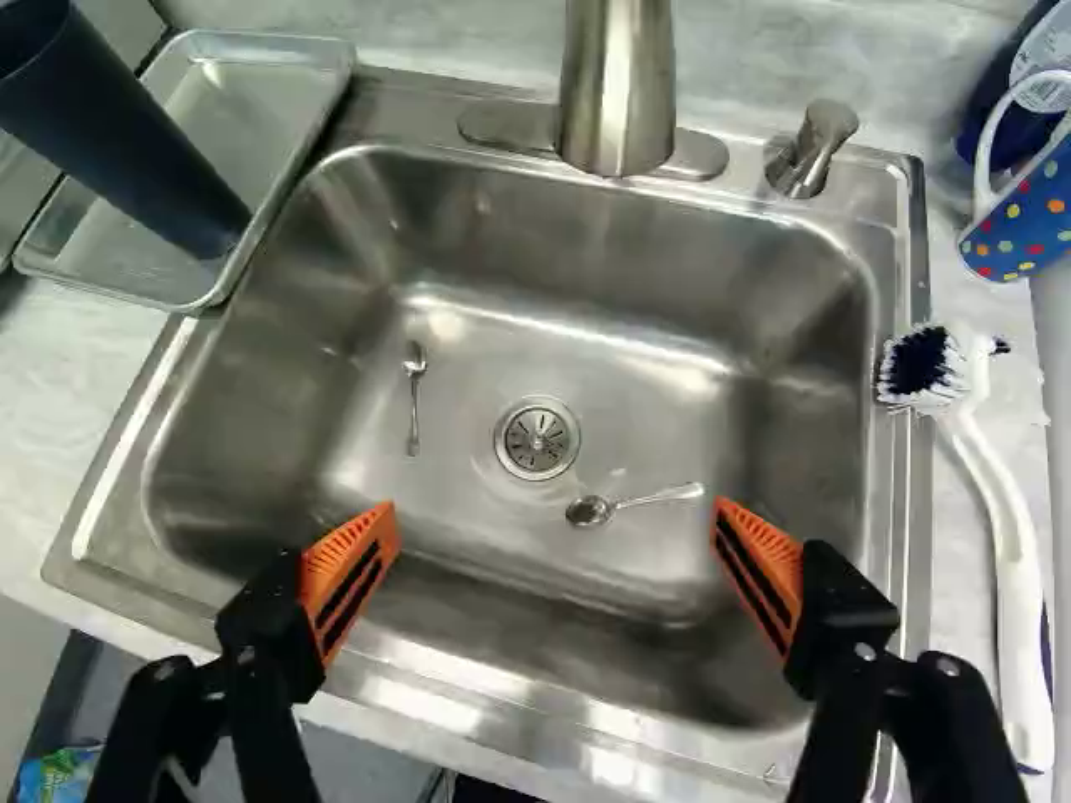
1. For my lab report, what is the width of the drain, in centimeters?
About 11.6 cm across.
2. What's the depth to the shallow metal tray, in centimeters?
Somewhere near 42.0 cm.
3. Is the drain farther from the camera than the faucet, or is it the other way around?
The drain is farther.
